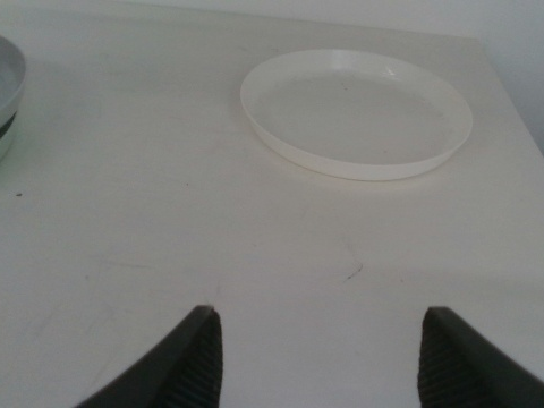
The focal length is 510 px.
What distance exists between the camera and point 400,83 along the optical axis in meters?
0.48

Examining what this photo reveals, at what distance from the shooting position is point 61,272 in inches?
11.29

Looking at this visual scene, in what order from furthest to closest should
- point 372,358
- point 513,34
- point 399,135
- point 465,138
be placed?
point 513,34 → point 399,135 → point 465,138 → point 372,358

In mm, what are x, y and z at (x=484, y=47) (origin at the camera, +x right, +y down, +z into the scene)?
(250, -185, 595)

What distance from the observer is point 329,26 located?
0.59 m

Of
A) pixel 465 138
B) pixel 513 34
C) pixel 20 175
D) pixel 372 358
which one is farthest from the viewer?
pixel 513 34

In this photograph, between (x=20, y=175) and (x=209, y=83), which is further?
(x=209, y=83)

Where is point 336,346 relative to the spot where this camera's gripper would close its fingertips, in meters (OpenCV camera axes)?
(0.020, 0.040, 0.139)

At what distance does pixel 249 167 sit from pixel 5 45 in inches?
8.72

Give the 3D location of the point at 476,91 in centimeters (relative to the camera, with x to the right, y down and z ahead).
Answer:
(19.7, -10.9, 48.7)

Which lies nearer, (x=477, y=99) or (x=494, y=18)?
(x=477, y=99)

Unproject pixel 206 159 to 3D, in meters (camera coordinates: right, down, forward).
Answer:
(-0.047, -0.032, 0.374)

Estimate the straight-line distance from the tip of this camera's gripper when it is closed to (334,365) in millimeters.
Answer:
140

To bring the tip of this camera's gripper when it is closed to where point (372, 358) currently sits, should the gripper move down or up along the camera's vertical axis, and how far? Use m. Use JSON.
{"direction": "down", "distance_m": 0.045}

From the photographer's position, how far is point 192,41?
528 millimetres

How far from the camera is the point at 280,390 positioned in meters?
0.24

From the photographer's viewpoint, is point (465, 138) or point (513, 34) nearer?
point (465, 138)

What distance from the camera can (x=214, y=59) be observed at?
500mm

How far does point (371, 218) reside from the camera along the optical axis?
33.4cm

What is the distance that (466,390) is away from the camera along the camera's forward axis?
0.09 meters

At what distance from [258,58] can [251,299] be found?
0.997 feet

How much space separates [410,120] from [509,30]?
0.821 feet

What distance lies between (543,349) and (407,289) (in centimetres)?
7.4

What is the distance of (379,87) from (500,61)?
22.5cm

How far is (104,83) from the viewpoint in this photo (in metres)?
0.45

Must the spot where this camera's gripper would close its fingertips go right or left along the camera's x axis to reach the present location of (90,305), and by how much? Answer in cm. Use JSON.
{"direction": "left", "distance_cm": 10.6}

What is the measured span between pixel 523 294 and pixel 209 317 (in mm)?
241
